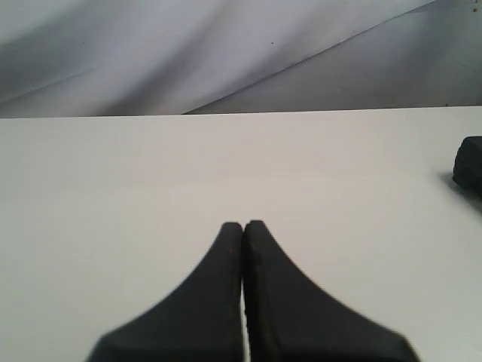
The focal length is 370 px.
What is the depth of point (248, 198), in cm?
46.3
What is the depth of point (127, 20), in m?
0.83
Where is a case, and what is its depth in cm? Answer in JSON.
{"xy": [471, 163], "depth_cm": 44.5}
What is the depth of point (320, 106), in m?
1.00
